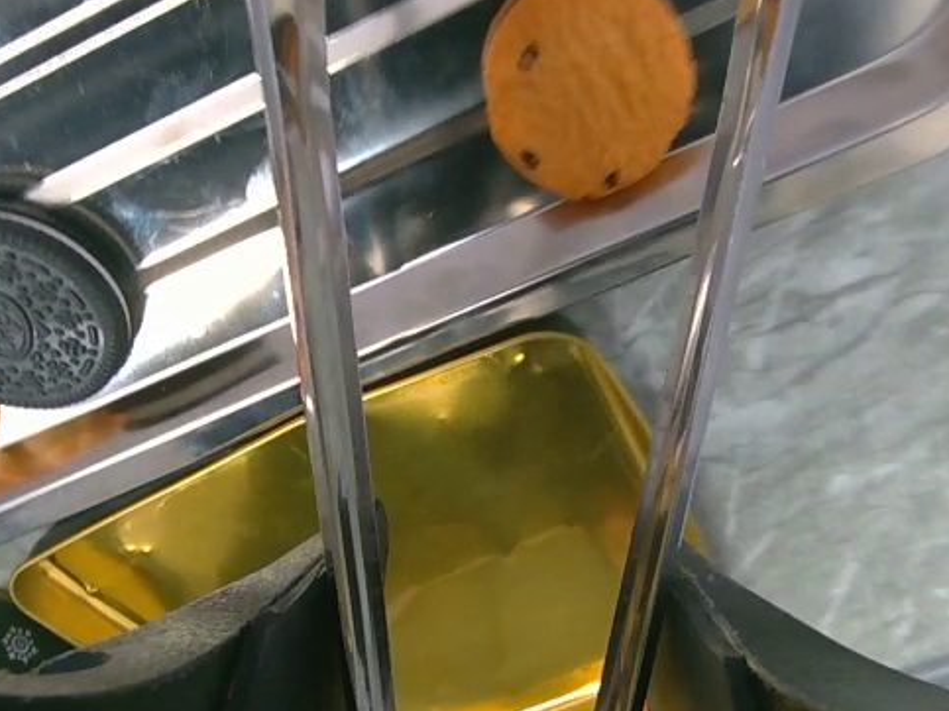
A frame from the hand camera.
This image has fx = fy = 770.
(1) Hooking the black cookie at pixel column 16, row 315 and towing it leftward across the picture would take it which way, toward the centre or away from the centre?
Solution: away from the centre
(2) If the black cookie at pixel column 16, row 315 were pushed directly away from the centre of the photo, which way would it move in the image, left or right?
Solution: left
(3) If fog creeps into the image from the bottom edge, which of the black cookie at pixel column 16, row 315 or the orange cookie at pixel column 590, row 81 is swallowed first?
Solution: the black cookie
